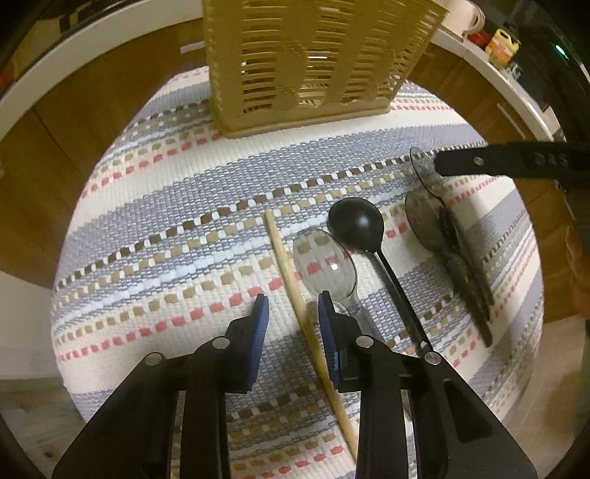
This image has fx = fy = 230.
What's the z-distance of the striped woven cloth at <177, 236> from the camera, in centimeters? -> 13.5 centimeters.
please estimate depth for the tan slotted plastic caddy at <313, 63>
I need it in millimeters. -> 119 millimeters.
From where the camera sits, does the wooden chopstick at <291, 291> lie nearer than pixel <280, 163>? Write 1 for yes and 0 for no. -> 1
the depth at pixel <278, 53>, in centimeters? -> 10.4 centimeters.
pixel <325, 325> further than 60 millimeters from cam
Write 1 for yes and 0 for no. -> 1
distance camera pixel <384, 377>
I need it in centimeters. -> 5.9 centimeters.
